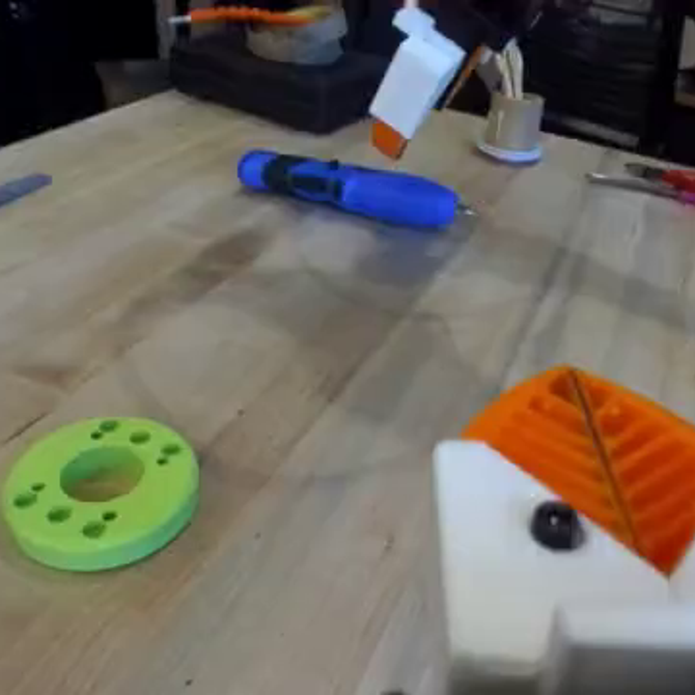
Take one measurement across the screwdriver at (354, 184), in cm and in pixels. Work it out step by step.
True span ≈ 4.1 cm
Opposite edges: (350, 212), (358, 166)
Span in pixels = sqrt((358 - 350)^2 + (212 - 166)^2) = 47 px
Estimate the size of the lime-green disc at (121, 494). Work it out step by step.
True span ≈ 8.7 cm
Opposite edges: (2, 494), (195, 494)
Span in pixels = 195 - 2 = 193 px
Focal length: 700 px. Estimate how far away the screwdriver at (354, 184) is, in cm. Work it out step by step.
Depth = focal length * true span / span in pixels = 700 * 4.1 / 47 = 61.1 cm
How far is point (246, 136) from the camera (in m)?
0.786
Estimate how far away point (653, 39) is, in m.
1.552
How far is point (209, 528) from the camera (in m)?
0.347
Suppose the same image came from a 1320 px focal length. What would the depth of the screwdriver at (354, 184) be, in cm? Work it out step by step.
Depth = focal length * true span / span in pixels = 1320 * 4.1 / 47 = 115.1 cm
